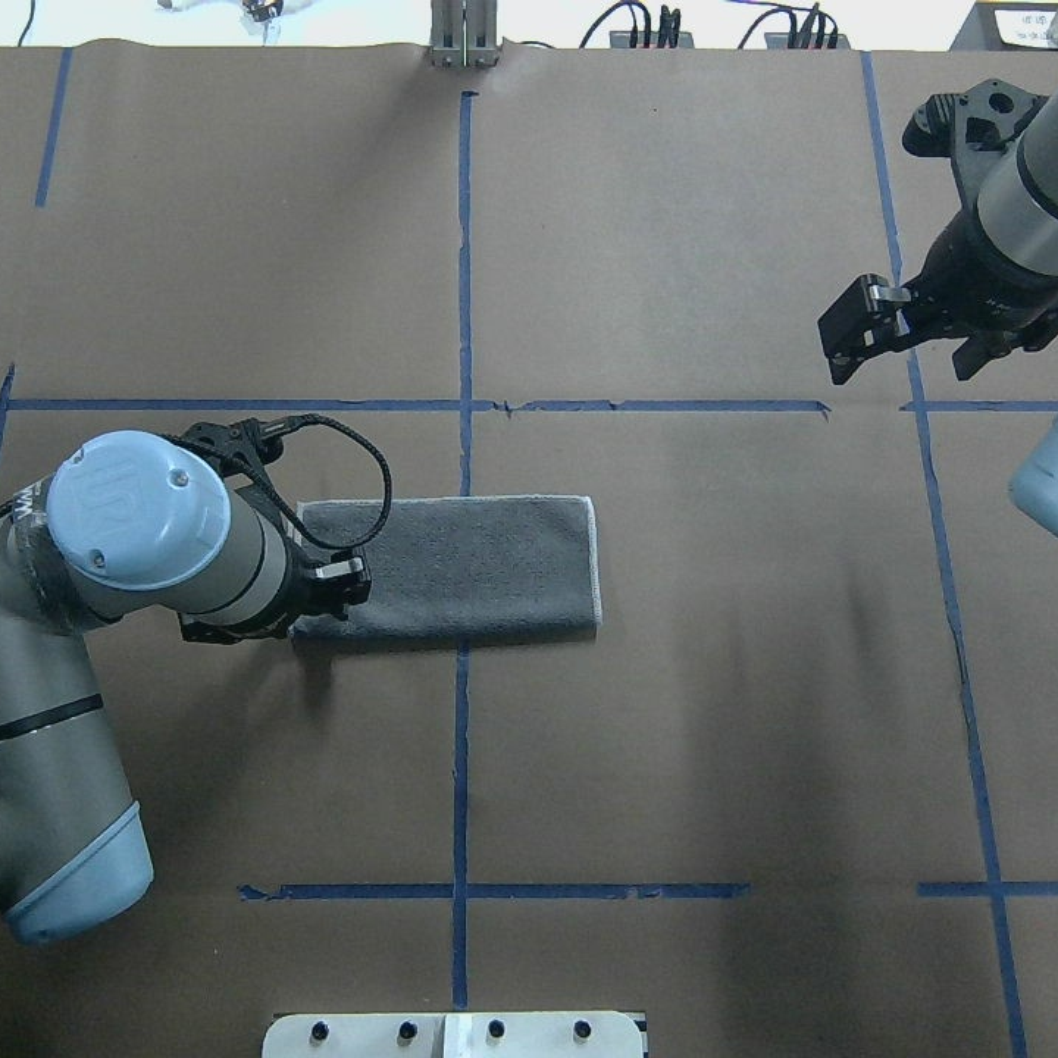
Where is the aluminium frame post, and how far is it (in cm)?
(463, 33), 99.1 cm
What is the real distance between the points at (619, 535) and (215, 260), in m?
0.447
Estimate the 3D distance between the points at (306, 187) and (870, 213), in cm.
53.7
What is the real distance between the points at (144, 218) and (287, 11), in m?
0.395
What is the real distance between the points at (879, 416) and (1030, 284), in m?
0.334
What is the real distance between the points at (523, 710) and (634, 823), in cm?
11.8
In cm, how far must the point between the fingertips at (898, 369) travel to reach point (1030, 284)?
16.1
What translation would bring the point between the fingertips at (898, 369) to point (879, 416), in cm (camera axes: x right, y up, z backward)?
5.1, -1.5, -17.0
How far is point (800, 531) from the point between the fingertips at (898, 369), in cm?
17.9
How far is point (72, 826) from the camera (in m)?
0.512
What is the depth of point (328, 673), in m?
0.815
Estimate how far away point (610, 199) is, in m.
0.977
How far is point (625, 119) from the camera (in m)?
1.017
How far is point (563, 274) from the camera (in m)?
0.942
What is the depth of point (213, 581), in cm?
54.6
